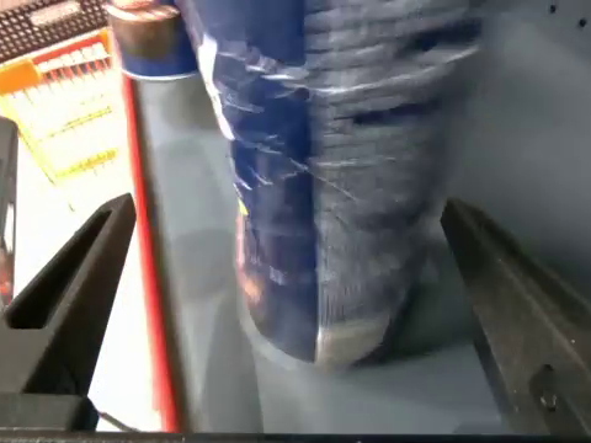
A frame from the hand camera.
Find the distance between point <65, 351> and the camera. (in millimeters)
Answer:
75 mm
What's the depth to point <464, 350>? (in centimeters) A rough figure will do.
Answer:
17 cm
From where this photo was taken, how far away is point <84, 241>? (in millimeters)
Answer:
95 mm
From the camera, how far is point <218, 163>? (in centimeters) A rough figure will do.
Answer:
23 cm
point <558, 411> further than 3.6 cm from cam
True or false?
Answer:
true
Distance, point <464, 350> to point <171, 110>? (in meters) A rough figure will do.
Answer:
0.22 m
